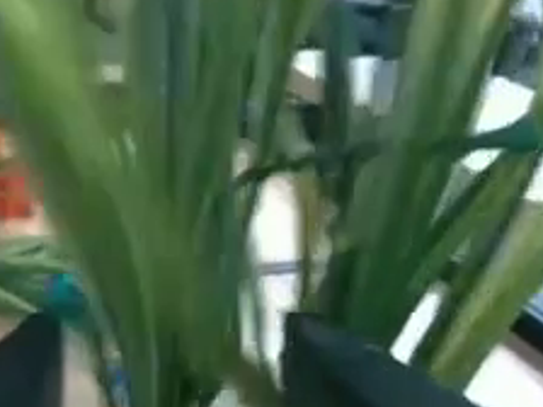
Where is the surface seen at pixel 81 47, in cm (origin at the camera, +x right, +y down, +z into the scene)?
(-2.3, -1.9, 9.5)

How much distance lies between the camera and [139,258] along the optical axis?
10.6cm

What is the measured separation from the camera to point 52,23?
93 millimetres

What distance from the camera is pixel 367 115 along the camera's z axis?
111 mm

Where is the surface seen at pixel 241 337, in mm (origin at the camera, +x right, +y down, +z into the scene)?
(-5, 19, 113)

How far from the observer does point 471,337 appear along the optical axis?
0.390ft

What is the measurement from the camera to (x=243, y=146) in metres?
0.104

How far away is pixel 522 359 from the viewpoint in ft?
1.730

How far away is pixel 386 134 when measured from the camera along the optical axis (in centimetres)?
11.2

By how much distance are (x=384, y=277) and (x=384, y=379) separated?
29mm

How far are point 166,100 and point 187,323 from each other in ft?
0.103

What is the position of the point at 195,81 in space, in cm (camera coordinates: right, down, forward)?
(-1.0, -1.6, 10.1)

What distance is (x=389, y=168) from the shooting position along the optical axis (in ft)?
0.372

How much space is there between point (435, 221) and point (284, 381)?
31 mm

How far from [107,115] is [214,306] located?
0.031m

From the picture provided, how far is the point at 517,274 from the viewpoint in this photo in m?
0.120
